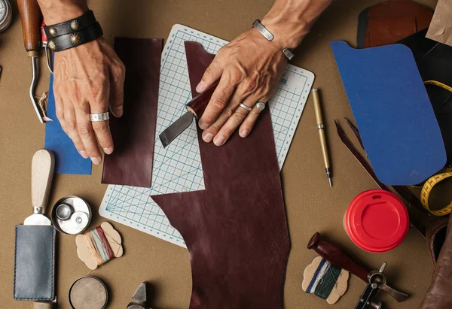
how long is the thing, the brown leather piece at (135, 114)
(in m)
0.212 m
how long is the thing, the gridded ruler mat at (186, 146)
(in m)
0.333 m
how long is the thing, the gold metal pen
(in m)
0.144 m
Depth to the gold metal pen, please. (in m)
0.930 m
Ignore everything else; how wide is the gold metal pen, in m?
0.008 m
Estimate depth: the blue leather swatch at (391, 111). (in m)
0.923 m
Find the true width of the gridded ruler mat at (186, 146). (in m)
0.197 m
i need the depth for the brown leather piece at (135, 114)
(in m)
0.930 m
